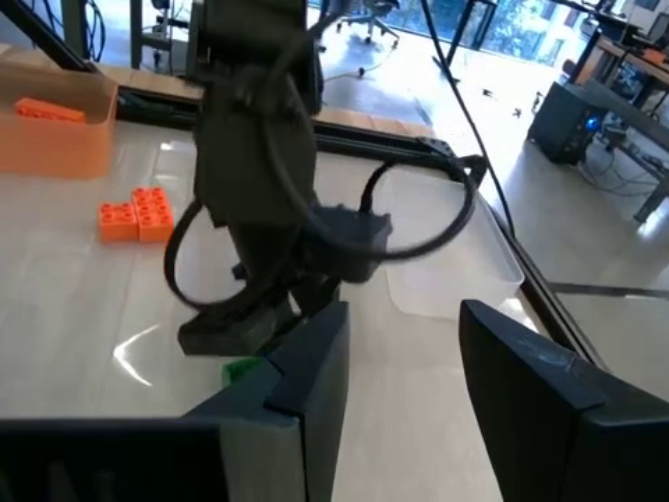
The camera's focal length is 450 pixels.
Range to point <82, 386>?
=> 0.324 metres
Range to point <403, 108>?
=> 3.093 metres
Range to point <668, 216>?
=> 2.905 metres
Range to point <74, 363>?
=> 0.336 metres
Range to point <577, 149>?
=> 3.106 metres
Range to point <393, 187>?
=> 0.557 metres
